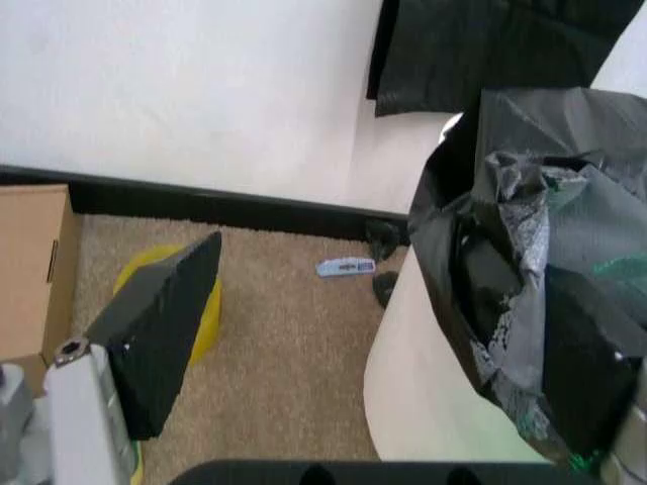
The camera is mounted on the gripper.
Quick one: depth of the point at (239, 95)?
Approx. 42.1 cm
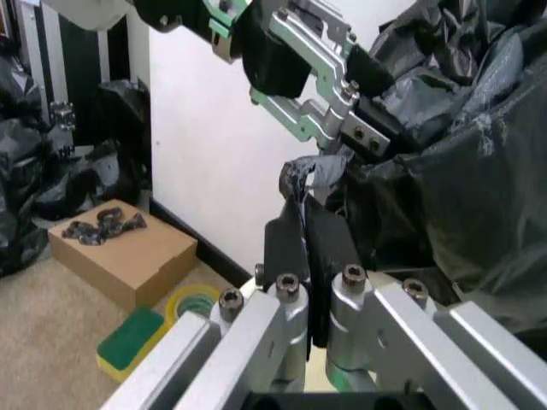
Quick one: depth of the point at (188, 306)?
Approx. 59.3 cm
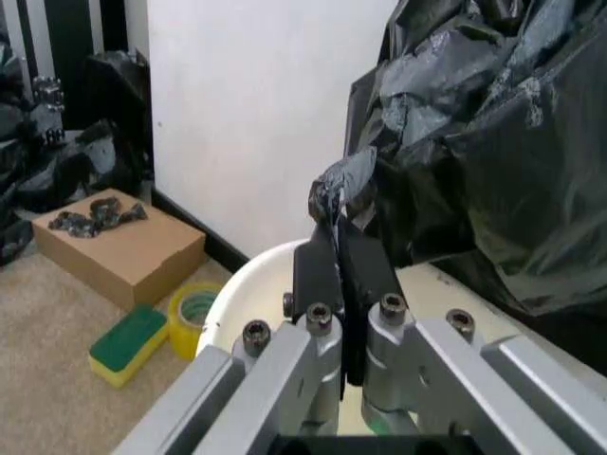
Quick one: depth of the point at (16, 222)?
Approx. 66.2 cm
